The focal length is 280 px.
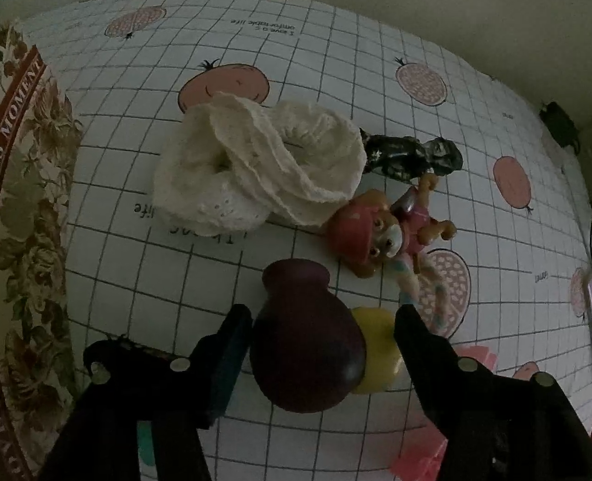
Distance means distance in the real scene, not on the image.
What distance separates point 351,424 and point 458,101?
12.44 inches

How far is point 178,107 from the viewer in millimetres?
177

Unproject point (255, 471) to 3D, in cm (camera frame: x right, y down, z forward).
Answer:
(-2.7, 13.5, 12.3)

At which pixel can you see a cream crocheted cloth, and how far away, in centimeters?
[258,165], 12.6 centimeters

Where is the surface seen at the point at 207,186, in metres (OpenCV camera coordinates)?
(-0.044, -0.026, 0.133)

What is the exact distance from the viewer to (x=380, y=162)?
16.2 centimetres

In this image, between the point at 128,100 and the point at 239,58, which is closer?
the point at 128,100

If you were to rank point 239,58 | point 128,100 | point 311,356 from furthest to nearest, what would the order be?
point 239,58 > point 128,100 > point 311,356

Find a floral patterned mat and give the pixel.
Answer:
(5, 206)

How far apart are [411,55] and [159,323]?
343mm

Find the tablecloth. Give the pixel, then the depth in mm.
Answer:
(369, 59), 229 mm

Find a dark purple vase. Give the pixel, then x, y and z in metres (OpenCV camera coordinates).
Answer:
(307, 342), at (0.004, 0.039, 0.103)

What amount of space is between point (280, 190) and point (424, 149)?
0.11 m

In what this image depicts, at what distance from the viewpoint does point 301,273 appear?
13.3 cm

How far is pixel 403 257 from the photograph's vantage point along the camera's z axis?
0.15 meters

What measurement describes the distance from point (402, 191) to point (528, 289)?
0.16 meters

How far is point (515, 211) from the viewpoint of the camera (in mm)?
213

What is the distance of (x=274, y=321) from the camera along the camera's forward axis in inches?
4.37

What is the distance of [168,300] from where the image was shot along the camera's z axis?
0.14 m

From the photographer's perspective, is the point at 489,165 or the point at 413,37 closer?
the point at 489,165

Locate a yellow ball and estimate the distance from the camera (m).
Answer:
(380,354), 0.114 m

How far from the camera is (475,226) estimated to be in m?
0.20
